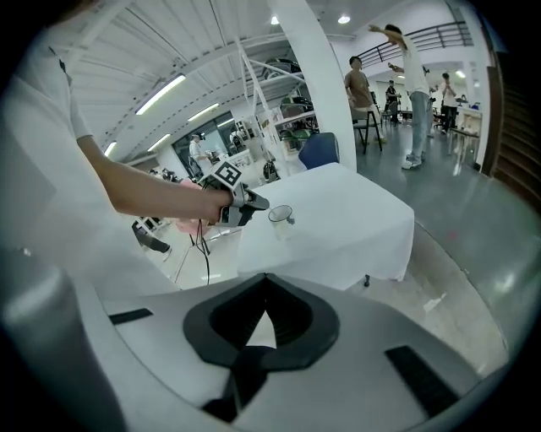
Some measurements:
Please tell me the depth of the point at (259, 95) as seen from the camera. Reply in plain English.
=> 93.7 cm, roughly.
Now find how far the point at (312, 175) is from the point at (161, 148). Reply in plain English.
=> Straight line: 574.7 cm.
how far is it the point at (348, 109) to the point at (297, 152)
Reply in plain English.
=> Roughly 74.7 cm.
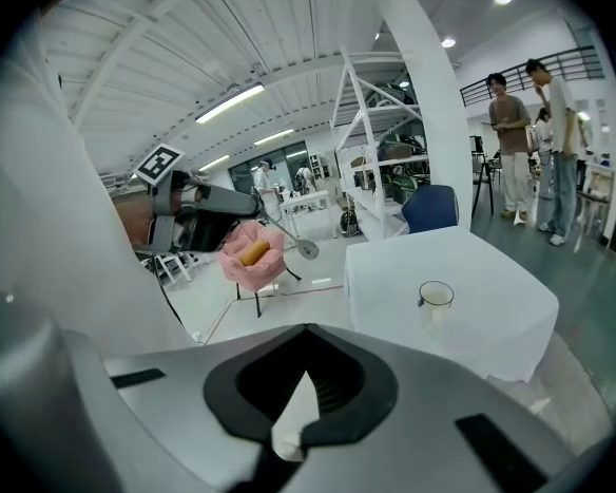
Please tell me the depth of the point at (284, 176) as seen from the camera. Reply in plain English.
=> 458.9 cm, roughly.
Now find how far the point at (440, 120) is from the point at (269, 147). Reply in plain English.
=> Straight line: 467.4 cm.
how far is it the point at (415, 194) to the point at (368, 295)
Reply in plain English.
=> Roughly 100.7 cm.
